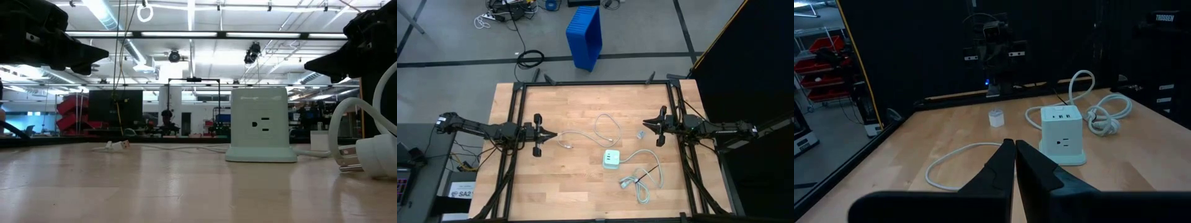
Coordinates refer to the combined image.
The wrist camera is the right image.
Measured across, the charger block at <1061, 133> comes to 6.7 cm.
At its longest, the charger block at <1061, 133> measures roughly 11.0 cm.
